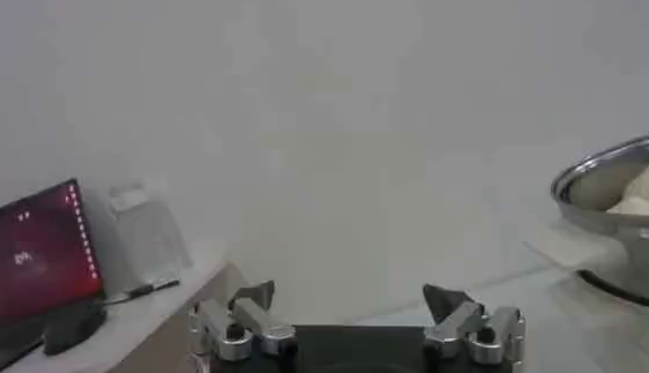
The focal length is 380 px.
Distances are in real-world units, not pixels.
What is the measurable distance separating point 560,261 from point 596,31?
47.7cm

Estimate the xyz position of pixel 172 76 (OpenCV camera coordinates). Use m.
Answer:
(-0.288, -0.208, 0.732)

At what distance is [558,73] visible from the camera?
60.8 centimetres

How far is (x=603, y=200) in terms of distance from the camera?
42.5 centimetres

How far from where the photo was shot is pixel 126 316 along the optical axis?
607 millimetres

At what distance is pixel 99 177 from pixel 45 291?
0.269 m

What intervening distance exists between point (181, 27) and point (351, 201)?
1.474ft

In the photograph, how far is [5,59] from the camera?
790 millimetres

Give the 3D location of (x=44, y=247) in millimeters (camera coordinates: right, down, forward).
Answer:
(-590, 129, 805)

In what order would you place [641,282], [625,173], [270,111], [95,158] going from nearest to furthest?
[641,282]
[625,173]
[270,111]
[95,158]

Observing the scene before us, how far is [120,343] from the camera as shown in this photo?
1.642 ft

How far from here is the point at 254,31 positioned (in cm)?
68.7

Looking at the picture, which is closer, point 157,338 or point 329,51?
point 329,51

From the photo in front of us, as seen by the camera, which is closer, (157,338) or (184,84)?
(184,84)

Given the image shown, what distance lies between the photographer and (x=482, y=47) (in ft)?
2.041

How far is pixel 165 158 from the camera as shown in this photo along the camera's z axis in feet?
2.516

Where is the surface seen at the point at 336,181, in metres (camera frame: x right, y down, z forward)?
(0.023, -0.008, 0.714)

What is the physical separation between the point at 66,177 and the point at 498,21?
88.7 centimetres

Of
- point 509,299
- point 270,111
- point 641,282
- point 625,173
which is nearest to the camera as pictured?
point 641,282

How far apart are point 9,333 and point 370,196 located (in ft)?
2.475

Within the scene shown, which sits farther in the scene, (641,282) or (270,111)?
(270,111)

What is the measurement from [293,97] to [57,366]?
532 millimetres

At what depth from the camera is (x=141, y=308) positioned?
2.050 feet
